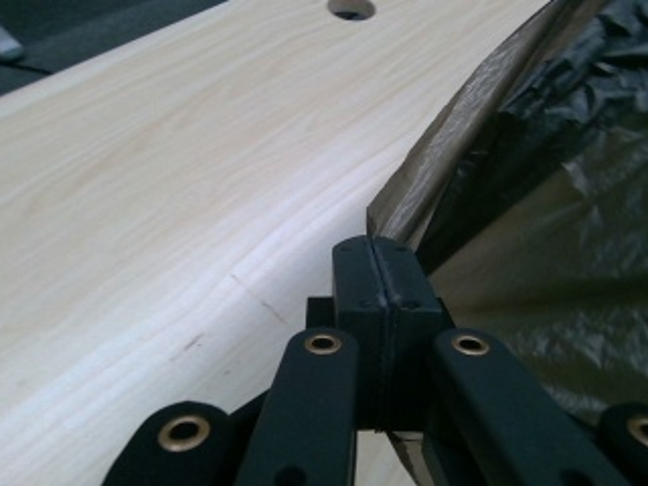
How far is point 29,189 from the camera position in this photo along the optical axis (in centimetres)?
29.4

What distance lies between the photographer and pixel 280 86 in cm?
36.9

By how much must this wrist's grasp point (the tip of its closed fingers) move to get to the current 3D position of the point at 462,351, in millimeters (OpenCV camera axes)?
(11, 10, -43)

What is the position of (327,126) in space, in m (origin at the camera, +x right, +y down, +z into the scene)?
(0.002, -0.091, 0.346)

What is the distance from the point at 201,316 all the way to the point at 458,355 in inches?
8.13

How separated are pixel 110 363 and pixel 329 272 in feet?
0.432

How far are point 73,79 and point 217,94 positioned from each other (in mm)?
116

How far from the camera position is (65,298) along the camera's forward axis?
0.253 meters

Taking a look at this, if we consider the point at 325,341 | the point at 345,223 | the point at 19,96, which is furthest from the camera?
the point at 19,96

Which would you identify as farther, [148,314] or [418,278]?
[148,314]

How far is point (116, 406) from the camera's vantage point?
22.4 centimetres

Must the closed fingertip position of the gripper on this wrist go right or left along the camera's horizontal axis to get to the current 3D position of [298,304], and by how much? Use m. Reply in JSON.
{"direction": "left", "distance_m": 0.026}

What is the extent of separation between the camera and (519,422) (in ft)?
0.181

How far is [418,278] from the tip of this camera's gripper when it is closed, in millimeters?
22

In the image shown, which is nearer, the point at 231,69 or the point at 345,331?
the point at 345,331

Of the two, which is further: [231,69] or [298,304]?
[231,69]

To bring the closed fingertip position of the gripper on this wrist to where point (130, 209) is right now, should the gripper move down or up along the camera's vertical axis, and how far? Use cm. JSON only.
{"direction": "up", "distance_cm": 3.0}

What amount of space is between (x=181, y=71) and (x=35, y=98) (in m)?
0.112

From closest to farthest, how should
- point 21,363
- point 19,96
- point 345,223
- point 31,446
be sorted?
point 31,446 < point 21,363 < point 345,223 < point 19,96

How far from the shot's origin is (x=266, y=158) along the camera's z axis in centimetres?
32.3

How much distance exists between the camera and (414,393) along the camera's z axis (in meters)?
0.082

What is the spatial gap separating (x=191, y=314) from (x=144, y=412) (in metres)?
0.056

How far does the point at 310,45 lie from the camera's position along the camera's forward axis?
40.3cm

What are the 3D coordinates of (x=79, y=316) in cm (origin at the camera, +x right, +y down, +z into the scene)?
(-13.7, 4.2, 24.8)

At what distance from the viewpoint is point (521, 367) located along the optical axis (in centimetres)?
6.6

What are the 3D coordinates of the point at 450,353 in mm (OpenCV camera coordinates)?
(20, 18, 70)

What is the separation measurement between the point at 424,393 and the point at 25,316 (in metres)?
0.248
